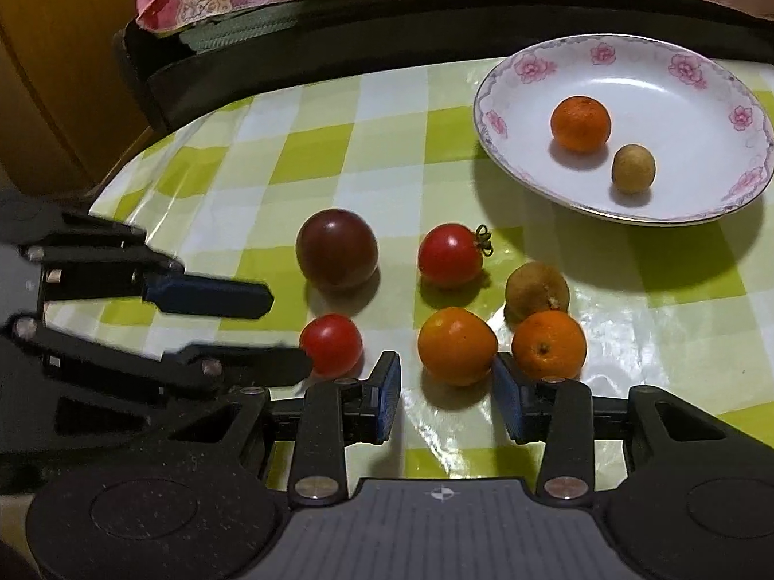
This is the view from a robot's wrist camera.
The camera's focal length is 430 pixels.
In the photo, is the dark plum further right or further left than the flowered plate at 603,53?
left
Is the stemmed tomato at 449,255 too wide to fit between the fingers when they open to 7.6 centimeters? Write 1 for yes and 0 for no.
0
For the stemmed tomato at 449,255, the stationary target, which direction must the small brown fruit at 632,168 be moved horizontally in the image?
left
Image-space vertical direction needed to move the small brown fruit at 632,168 onto the flowered plate at 603,53: up or down?
up
relative to the flowered plate at 603,53, is the dark plum down or up in the photo
down
relative to the stemmed tomato at 449,255, is the flowered plate at 603,53 down or up in the photo
up
